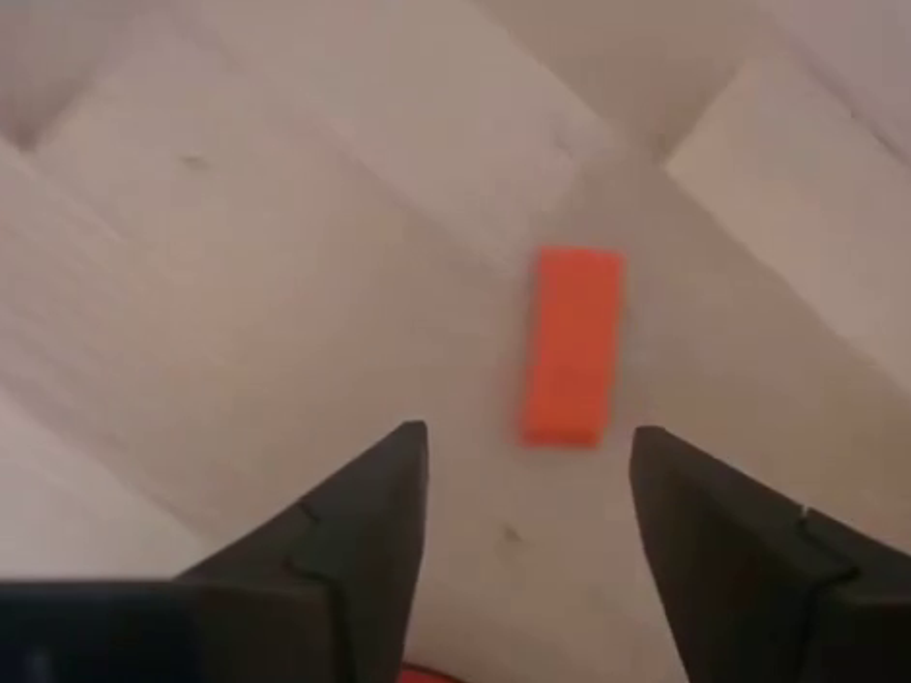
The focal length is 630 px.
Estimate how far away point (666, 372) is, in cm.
15.9
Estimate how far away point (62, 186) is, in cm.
14.7
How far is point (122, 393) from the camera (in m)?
0.15
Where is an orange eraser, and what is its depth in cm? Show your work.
Position in the image: (571, 347)
Edges: (562, 445), (582, 248)
Size in the image = √((582 - 562)² + (445 - 248)²) = 198 px
Actual size ≈ 4.8 cm
Distance from the camera = focal length × actual size / size in the image = 630 × 4.8 / 198 = 15.3 cm
